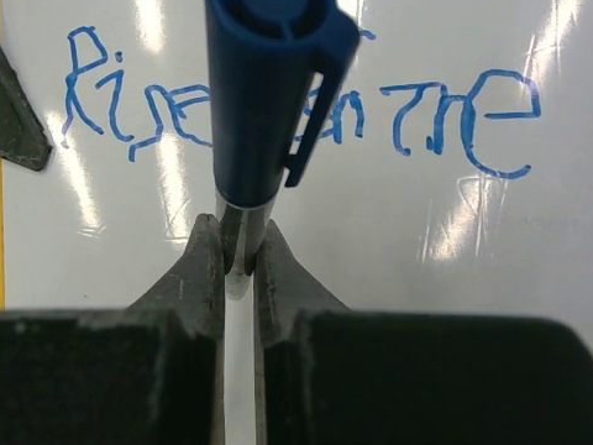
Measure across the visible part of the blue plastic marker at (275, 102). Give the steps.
Actual size ≈ 1.4 cm
Edges: (211, 106), (334, 99)
Apparent size = √((334 − 211)² + (106 − 99)²) = 123 px
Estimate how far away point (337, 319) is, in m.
0.036
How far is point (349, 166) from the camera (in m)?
0.198
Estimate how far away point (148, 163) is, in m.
0.216
